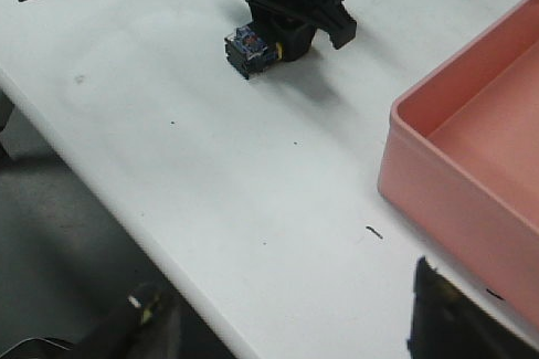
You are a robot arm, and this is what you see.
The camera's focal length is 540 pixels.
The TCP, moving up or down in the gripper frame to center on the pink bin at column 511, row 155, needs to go 80 mm down.
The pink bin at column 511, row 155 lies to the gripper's right.
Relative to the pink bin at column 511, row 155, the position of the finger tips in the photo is lower.
